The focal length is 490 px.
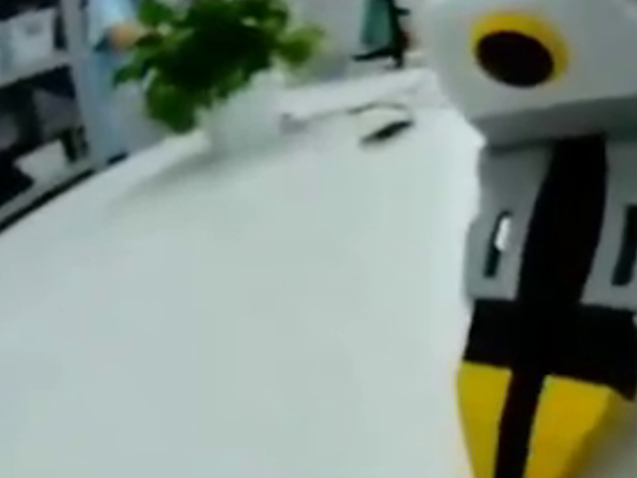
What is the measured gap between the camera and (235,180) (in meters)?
0.65

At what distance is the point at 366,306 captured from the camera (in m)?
0.27

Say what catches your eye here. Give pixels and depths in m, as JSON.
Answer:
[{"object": "potted plant", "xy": [205, 54], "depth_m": 0.729}]

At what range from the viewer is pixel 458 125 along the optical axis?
0.66m

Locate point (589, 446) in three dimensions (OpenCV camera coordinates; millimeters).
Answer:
(72, 58, 111)

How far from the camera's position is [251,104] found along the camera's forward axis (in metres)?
0.80

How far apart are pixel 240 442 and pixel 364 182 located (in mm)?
335

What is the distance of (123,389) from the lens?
0.26 meters

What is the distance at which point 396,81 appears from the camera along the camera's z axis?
4.549 feet

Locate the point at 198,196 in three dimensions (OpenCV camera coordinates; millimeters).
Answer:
(-155, -55, 613)

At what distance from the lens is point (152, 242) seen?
1.609 feet

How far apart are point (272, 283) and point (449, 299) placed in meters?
0.12

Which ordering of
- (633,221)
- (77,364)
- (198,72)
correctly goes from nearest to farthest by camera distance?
(633,221) → (77,364) → (198,72)

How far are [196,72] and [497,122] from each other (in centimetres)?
68.9

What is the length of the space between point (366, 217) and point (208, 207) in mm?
224

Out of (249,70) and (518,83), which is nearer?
(518,83)

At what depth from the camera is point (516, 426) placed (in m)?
0.13

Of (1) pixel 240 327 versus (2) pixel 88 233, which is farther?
(2) pixel 88 233
